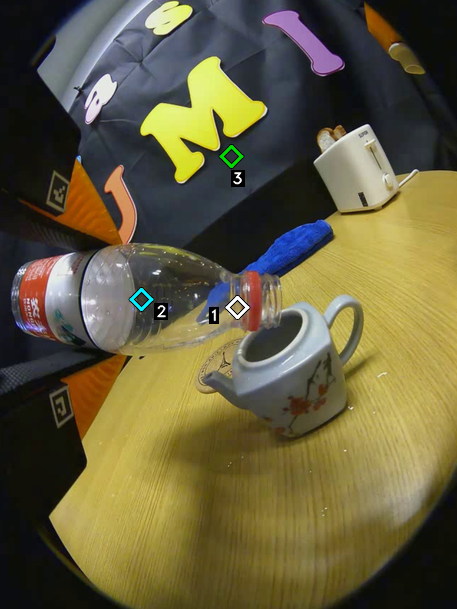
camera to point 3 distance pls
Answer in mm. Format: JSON {"result_mm": 501}
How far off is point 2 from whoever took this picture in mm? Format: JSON {"result_mm": 91}
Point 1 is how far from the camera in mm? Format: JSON {"result_mm": 99}
